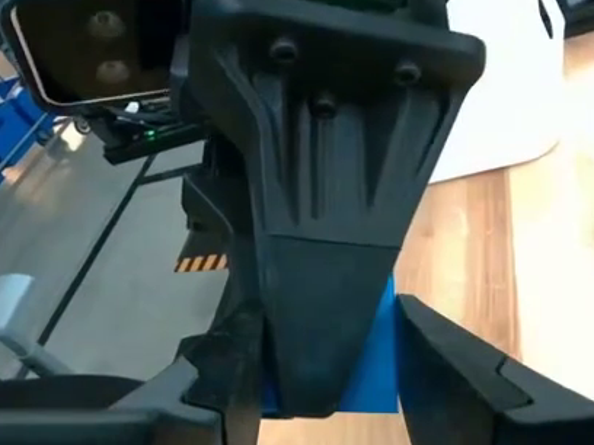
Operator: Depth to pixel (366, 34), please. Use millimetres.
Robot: about 90 millimetres
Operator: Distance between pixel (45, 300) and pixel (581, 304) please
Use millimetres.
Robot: about 2437 millimetres
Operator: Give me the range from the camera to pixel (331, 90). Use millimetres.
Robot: about 101 millimetres
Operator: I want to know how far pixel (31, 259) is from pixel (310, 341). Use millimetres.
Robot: about 2930 millimetres
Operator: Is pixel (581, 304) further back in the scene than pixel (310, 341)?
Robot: yes
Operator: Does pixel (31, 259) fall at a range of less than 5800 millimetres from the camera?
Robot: yes
